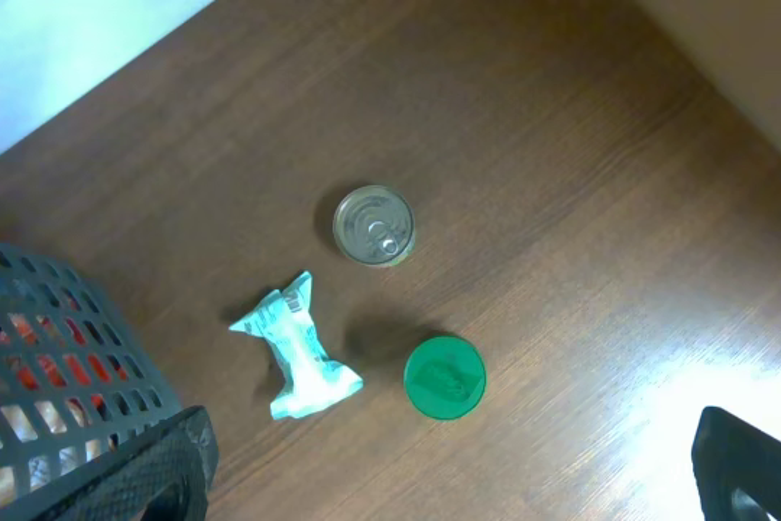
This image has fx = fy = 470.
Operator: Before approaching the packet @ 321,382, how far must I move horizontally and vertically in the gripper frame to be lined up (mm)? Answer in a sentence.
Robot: To line the gripper up with the packet @ 321,382 in its own frame, it should move 121 mm to the left and 199 mm down.
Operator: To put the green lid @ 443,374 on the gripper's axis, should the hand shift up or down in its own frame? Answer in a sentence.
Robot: To aim directly at the green lid @ 443,374, the end effector must shift, in its own frame, down.
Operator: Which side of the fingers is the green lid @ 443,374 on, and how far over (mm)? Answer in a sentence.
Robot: The horizontal offset in the image from the tool tip to the green lid @ 443,374 is 12 mm to the left.
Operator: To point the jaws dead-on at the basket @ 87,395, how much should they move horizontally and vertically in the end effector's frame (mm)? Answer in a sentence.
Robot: The sideways and vertical offset from the gripper's axis to the basket @ 87,395 is 263 mm to the left and 153 mm down.
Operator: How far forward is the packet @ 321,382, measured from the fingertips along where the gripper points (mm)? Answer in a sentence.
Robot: In the gripper's forward direction, the gap from the tips to the packet @ 321,382 measures 257 mm.
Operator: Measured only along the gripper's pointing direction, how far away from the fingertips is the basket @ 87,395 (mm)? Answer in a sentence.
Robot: The remaining forward travel before the fingers are even with the basket @ 87,395 is 185 mm.
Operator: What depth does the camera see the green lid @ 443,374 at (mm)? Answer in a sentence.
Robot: Along the camera's viewing axis, the green lid @ 443,374 is 371 mm out.
